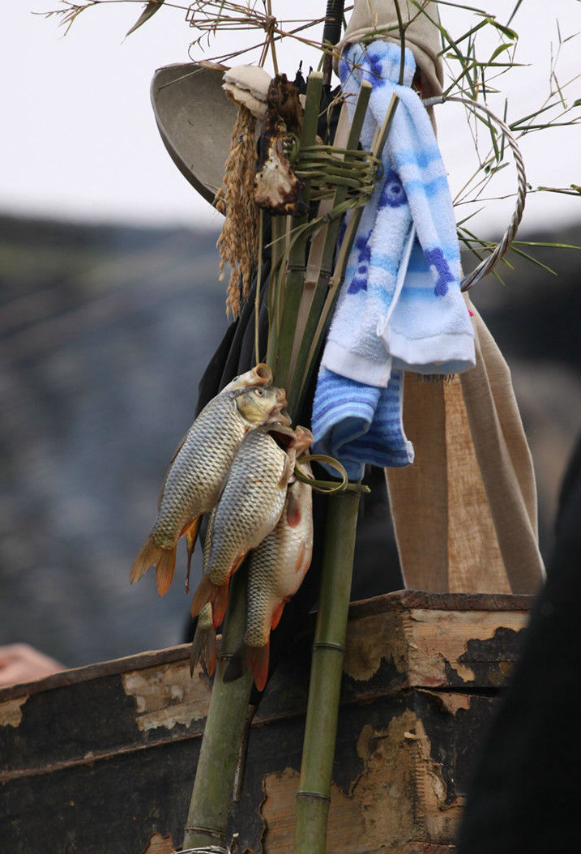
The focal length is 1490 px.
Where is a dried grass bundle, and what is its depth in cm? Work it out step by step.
Pixel: (239, 211)
Endpoints: (234, 317), (242, 105)
Span in pixels = sqrt((242 - 234)^2 + (317 - 105)^2) = 212 px
Real span: about 18.2 cm
Depth = focal length * real span / span in pixels = 1490 * 18.2 / 212 = 127.9 cm
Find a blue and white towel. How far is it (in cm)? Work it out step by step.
Pixel: (390, 280)
Endpoints: (380, 464), (407, 51)
Span in pixels = sqrt((407 - 380)^2 + (464 - 51)^2) = 414 px
Real span: about 34.1 cm
Depth = focal length * real span / span in pixels = 1490 * 34.1 / 414 = 122.7 cm
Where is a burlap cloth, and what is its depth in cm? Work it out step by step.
Pixel: (466, 481)
Endpoints: (471, 305), (473, 591)
Span in pixels = sqrt((473 - 471)^2 + (591 - 305)^2) = 286 px
Real span: about 28.9 cm
Depth = focal length * real span / span in pixels = 1490 * 28.9 / 286 = 150.6 cm
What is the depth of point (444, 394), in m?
1.500
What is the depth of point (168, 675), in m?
1.341
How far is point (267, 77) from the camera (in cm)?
126.4
